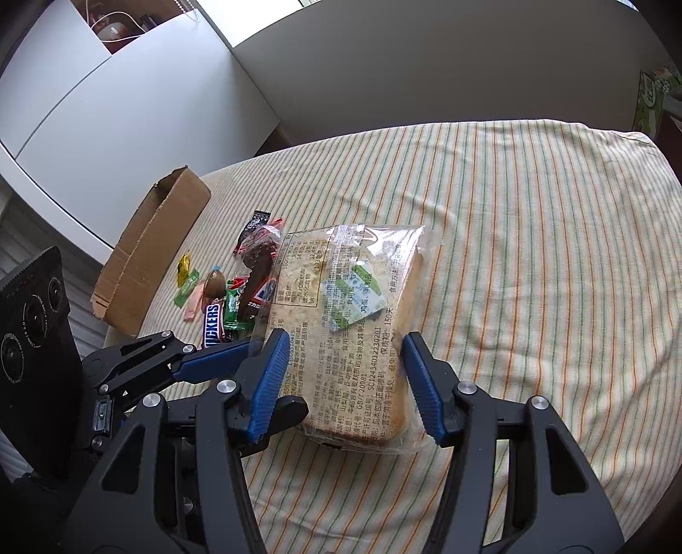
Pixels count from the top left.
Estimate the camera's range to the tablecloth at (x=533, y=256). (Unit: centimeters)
Maybe 13.3 centimetres.
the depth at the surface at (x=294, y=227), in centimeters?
Roughly 23.6 centimetres.
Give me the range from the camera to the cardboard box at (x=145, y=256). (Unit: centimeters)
The depth is 27.6 centimetres.
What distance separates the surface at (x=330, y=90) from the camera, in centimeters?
Looks like 60.5 centimetres.
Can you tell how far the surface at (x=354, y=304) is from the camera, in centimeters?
Roughly 11.7 centimetres.
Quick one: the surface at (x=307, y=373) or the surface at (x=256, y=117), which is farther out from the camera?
The surface at (x=256, y=117) sits farther back.
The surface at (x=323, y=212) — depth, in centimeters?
About 22.9 centimetres.
